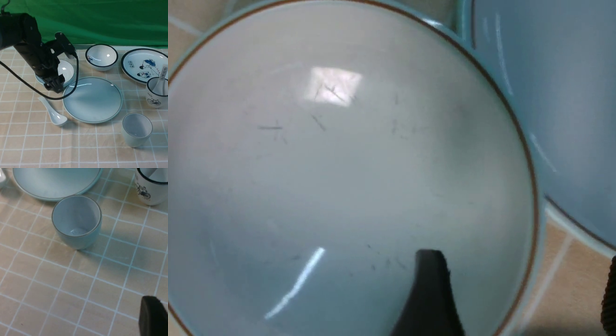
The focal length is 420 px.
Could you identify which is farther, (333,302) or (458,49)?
(333,302)

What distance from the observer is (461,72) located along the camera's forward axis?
14.5 centimetres

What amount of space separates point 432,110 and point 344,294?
0.08 meters

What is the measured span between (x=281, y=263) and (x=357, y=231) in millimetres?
33

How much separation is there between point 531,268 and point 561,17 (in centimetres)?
8.9

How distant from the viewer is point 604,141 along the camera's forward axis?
0.15 meters

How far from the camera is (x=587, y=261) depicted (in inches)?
6.24

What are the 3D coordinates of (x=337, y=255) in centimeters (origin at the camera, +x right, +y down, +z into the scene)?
(-2.1, 3.4, 16.2)

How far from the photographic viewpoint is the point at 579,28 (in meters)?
0.15

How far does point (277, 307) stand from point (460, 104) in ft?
0.34

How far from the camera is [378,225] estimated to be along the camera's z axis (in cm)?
16.1

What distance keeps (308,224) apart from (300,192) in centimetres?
1.3

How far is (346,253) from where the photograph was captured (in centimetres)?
16.2

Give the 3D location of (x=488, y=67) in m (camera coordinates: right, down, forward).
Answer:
(0.032, -0.033, 0.143)

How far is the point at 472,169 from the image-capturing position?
156 mm

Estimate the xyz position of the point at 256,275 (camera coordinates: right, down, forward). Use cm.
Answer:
(-5.3, 4.2, 16.2)

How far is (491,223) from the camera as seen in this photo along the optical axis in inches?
6.19

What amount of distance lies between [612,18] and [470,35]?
0.05m

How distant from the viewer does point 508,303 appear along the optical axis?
15.7cm
